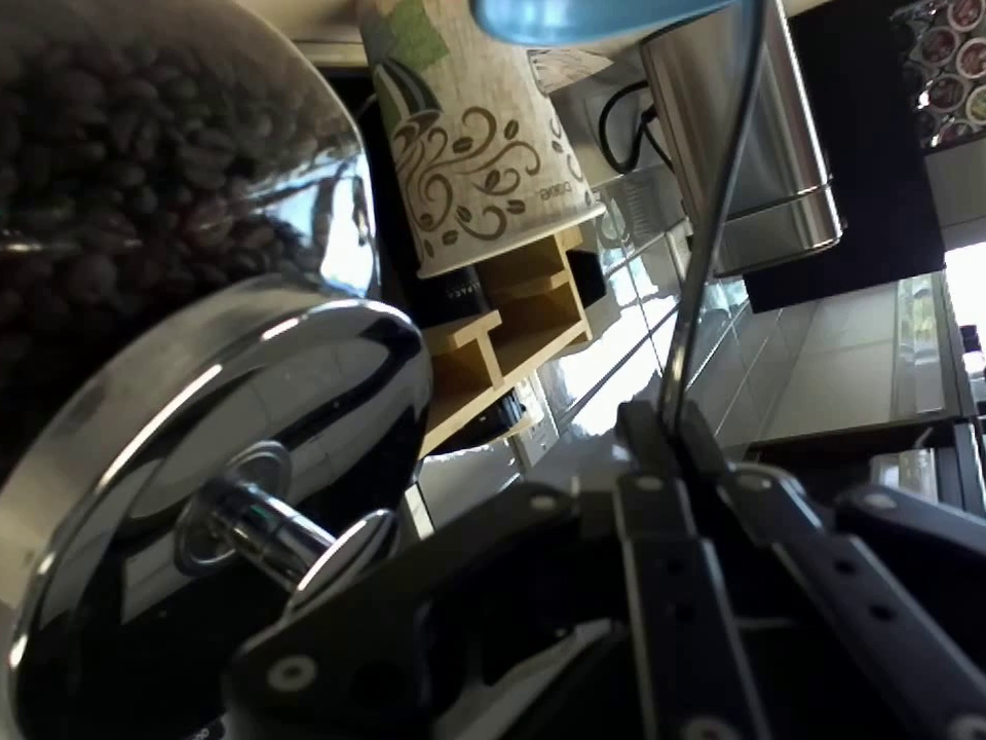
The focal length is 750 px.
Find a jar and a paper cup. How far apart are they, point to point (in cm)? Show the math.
Jar: pixel (121, 325), depth ≈ 14.8 cm
Paper cup: pixel (491, 178), depth ≈ 29.6 cm
Offset across the image ≈ 9.5 cm
Depth offset = 29.6 - 14.8 = 14.8 cm
Straight-line distance = √(offset across the image² + depth offset²) = √(9.5² + 14.8²) = 17.6 cm
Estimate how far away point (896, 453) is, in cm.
111.0
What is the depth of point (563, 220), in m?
0.30
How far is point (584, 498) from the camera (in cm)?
13.0
